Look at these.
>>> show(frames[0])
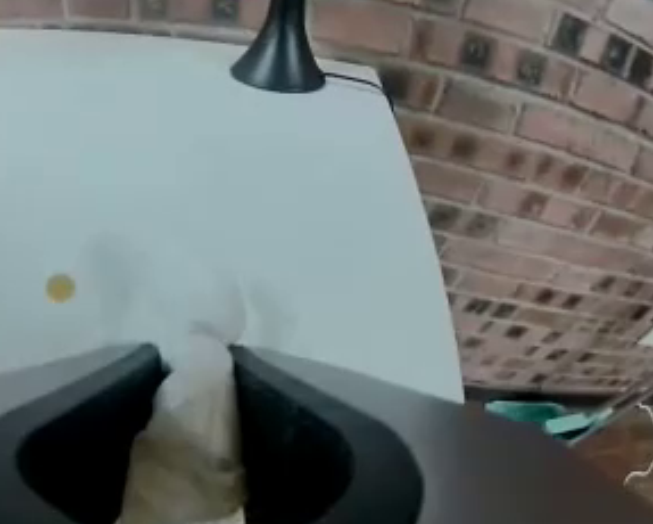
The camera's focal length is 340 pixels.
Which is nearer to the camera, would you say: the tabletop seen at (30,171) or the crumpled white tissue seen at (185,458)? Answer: The crumpled white tissue
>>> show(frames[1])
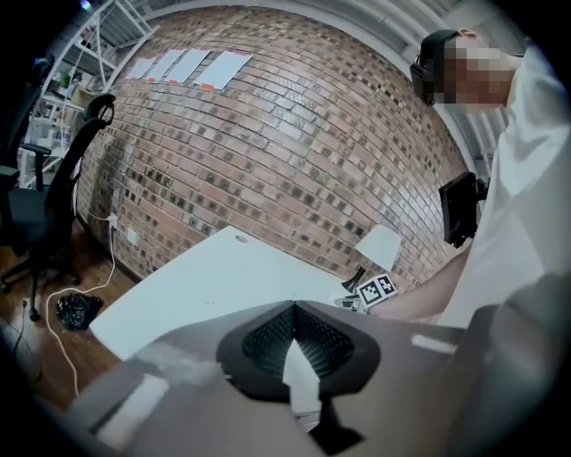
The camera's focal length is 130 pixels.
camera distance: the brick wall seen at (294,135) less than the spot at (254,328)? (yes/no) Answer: No
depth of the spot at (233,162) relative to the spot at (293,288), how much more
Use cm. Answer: 14.7 cm
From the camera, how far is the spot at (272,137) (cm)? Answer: 54.7 cm
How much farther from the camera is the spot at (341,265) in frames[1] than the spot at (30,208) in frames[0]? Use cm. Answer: 61.0 cm
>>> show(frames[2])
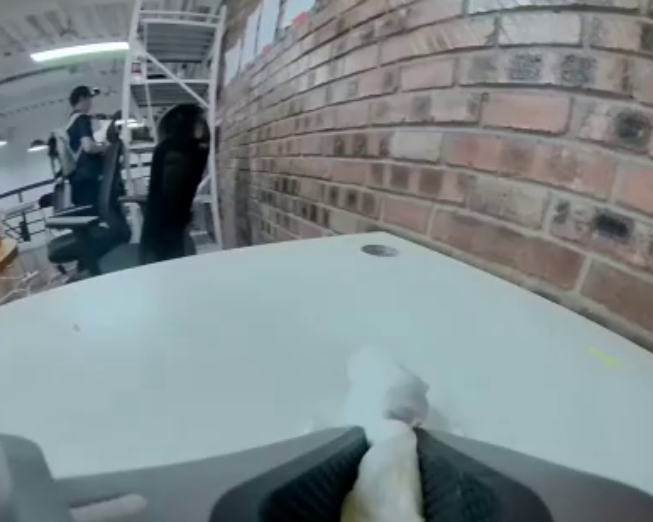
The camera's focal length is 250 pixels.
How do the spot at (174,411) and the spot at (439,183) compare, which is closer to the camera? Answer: The spot at (174,411)
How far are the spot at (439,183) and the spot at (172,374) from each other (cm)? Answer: 40.9 cm
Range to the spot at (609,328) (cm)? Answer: 17.6 cm
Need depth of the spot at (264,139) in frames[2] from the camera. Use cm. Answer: 99.8 cm
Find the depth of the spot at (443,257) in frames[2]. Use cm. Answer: 36.5 cm
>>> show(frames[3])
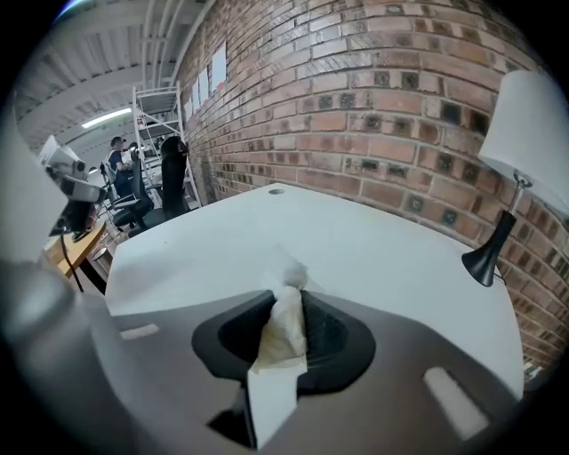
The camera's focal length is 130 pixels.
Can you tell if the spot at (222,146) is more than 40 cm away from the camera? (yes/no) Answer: Yes
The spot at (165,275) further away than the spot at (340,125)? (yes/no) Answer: No
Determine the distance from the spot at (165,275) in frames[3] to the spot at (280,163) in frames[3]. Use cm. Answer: 52.2 cm
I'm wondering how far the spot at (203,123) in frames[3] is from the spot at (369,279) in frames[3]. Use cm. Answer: 145.2 cm
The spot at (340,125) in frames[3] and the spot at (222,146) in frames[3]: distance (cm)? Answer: 79.7 cm
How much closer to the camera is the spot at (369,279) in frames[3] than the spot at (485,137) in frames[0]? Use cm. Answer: 31.5 cm
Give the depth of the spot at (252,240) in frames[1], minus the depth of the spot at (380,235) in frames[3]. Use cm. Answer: 36.1 cm
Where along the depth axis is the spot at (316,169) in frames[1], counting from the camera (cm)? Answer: 60.1 cm
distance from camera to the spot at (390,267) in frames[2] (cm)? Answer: 31.4 cm
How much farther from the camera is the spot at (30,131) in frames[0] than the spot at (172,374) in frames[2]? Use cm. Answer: 2.5 cm
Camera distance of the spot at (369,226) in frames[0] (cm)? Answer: 19.5 cm
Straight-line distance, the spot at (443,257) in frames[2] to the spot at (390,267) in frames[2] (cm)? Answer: 11.3 cm
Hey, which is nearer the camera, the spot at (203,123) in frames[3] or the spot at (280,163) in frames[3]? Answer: The spot at (280,163) in frames[3]
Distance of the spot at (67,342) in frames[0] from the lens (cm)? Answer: 10.3 cm
